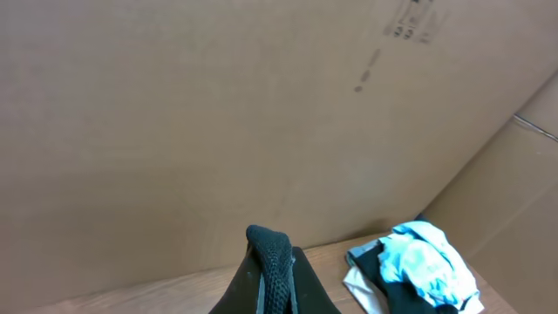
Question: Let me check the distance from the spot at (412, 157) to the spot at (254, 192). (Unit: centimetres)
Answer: ~43.2 cm

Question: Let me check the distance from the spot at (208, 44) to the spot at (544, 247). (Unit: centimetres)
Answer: ~99.8 cm

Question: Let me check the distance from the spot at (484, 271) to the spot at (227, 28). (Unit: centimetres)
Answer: ~106.7 cm

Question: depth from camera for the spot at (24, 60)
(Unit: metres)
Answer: ~0.284 m

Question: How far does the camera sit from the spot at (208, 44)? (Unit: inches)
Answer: ~13.5 in

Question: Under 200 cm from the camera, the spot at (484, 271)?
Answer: yes

